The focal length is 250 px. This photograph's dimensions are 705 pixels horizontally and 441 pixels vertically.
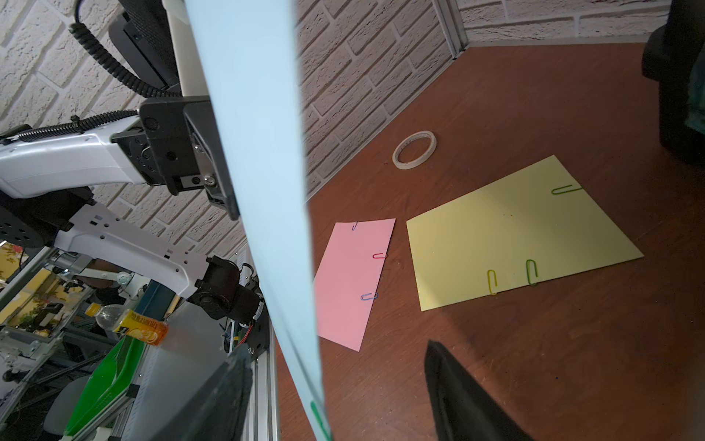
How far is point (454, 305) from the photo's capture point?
0.30 metres

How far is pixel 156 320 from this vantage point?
0.84m

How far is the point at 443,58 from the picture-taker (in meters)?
0.69

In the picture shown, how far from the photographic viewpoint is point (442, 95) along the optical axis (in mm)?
560

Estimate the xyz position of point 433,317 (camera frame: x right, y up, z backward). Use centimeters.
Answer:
(11.4, -11.6, -30.4)

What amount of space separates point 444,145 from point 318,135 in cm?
36.4

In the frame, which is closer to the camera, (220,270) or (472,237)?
(472,237)

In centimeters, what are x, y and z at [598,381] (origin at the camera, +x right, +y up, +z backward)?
(20.6, -12.3, -19.7)

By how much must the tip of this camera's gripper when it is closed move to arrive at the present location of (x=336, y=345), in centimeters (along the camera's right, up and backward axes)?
(-0.7, -12.9, -27.4)

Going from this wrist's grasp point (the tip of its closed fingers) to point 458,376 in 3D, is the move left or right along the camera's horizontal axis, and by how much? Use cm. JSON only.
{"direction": "right", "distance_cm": 3.4}

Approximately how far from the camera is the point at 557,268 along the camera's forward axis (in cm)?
25.4

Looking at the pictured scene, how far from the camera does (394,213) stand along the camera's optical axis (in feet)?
1.47

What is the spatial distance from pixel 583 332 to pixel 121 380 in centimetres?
121.8

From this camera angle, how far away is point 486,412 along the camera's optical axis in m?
0.06

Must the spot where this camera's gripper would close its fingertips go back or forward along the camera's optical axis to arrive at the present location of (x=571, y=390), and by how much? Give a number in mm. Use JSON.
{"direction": "forward", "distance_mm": 108}

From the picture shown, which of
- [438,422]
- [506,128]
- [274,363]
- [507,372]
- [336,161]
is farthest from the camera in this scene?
[336,161]

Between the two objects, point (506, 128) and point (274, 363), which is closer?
point (506, 128)

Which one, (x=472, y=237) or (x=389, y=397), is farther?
(x=472, y=237)

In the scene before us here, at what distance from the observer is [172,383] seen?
599mm

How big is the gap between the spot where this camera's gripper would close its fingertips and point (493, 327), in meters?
0.24

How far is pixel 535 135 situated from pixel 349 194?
13.56 inches

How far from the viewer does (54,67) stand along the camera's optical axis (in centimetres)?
50.2

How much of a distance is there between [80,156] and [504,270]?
48.0 centimetres

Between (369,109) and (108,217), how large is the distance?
61.8 centimetres

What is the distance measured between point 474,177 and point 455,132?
0.12 meters

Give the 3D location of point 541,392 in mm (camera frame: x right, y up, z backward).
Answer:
(174, -141, -213)

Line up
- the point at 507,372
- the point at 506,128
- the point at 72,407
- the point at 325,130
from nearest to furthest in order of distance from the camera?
the point at 507,372 < the point at 506,128 < the point at 325,130 < the point at 72,407
